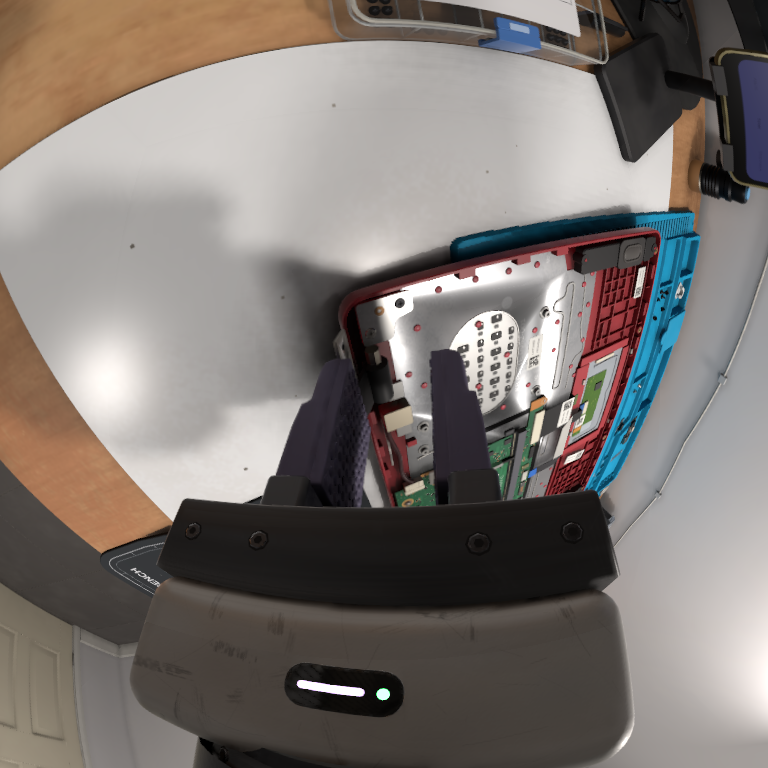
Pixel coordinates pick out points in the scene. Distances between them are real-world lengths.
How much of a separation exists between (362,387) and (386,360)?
1.5cm

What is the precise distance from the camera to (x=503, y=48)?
0.284 feet

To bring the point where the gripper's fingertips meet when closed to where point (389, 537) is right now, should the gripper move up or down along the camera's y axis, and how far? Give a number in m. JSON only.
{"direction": "down", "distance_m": 0.025}

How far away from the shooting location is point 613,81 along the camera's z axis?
0.355 feet

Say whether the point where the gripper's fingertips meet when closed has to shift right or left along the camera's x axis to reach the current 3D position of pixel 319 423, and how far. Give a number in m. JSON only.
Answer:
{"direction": "left", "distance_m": 0.023}

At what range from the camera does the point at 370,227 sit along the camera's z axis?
0.12m

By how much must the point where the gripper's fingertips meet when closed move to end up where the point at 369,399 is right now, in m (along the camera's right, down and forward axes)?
(-0.011, 0.003, 0.017)

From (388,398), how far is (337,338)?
44mm

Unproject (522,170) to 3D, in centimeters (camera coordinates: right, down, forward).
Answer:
(6.3, -9.7, 13.2)

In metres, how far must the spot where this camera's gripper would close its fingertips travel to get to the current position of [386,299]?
0.04

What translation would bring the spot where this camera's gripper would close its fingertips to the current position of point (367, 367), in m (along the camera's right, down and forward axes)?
(-0.012, -0.011, 0.012)

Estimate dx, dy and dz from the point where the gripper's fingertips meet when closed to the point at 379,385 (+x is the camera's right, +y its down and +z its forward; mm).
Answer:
(-7, -3, 15)

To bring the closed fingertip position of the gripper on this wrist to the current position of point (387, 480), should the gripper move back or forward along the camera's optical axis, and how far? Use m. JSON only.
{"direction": "forward", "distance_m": 0.062}

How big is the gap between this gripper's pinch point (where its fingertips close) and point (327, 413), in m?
0.04

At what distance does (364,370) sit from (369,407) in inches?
0.67

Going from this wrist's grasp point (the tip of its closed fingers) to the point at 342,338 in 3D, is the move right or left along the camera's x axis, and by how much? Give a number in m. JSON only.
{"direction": "left", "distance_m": 0.020}

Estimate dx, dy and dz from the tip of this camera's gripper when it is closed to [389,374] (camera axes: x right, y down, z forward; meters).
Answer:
(-0.003, -0.008, 0.016)

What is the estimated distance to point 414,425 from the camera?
0.604ft

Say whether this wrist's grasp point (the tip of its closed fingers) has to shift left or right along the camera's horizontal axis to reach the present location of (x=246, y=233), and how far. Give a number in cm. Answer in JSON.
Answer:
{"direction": "left", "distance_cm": 5.2}

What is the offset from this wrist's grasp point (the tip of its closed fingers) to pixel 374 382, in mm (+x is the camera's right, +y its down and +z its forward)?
(-9, -5, 14)
